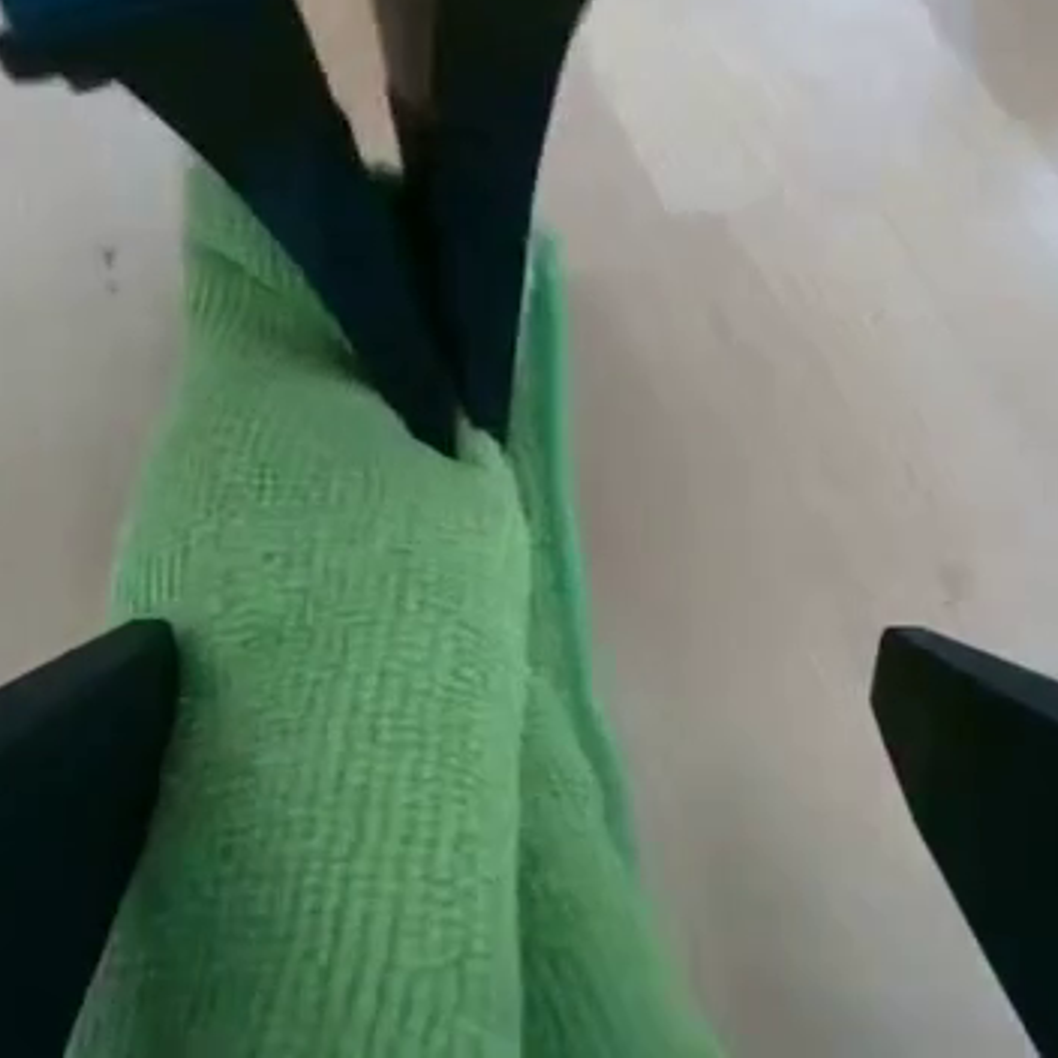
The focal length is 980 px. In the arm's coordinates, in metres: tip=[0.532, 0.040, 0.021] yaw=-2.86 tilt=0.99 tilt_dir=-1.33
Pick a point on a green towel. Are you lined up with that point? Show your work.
Green towel: at (383, 906)
Where the gripper would land if lowered straight down: (520, 762)
Gap right in the picture ~ -0.016 m
Gap up in the picture ~ -0.024 m
Picture right, in the arm's axes = (cos(yaw), sin(yaw)) = (cos(-2.86), sin(-2.86)) = (-0.961, -0.278)
Picture up, in the arm's axes = (-sin(yaw), cos(yaw)) = (0.278, -0.961)
Move = gap right * picture right + gap up * picture up = -0.016 * (-0.961, -0.278) + (-0.024) * (0.278, -0.961) = (0.009, 0.028) m
Target = tip + move = (0.532, 0.040) + (0.009, 0.028) = (0.541, 0.068) m
Length of the move = sqrt(0.009**2 + 0.028**2) = 0.029 m
Lined up (within 0.02 m)? 0.029 >= 0.02, so no
